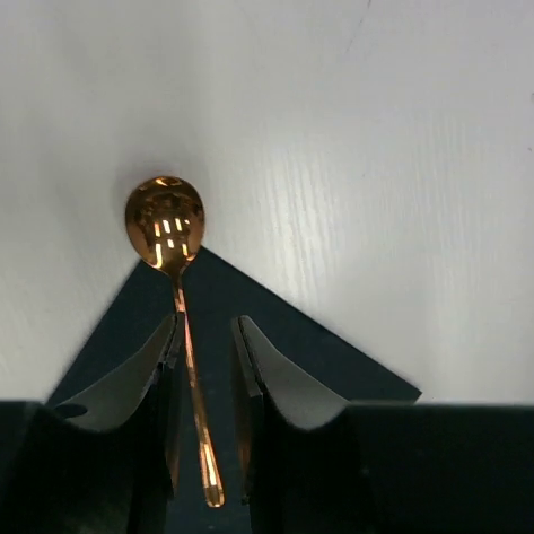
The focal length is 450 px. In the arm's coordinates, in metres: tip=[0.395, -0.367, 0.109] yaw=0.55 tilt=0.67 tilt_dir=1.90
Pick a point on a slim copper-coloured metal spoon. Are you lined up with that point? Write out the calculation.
Slim copper-coloured metal spoon: pixel (164, 209)
Spot straight below the gripper: (181, 273)
Offset right in the image ≈ -0.010 m
Offset up in the image ≈ 0.034 m
Image right, in the arm's axes = (cos(yaw), sin(yaw)) = (cos(0.55), sin(0.55)) = (0.853, 0.523)
Image up, in the arm's axes = (-sin(yaw), cos(yaw)) = (-0.523, 0.853)
Move = offset right × image right + offset up × image up = -0.010 × (0.853, 0.523) + 0.034 × (-0.523, 0.853) = (-0.026, 0.024) m
Goal = tip + move = (0.395, -0.367) + (-0.026, 0.024) = (0.369, -0.343) m
Distance to move = √((-0.026)² + 0.024²) = 0.035 m
Lined up (within 0.02 m)? 0.035 ≥ 0.02, so no
